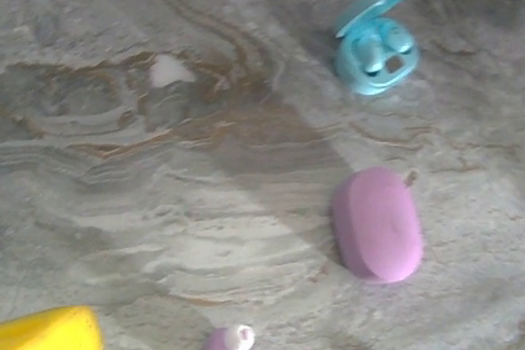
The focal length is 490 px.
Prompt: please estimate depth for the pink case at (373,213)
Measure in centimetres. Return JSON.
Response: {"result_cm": 24.6}

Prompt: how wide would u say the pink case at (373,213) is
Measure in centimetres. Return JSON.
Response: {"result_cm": 4.3}

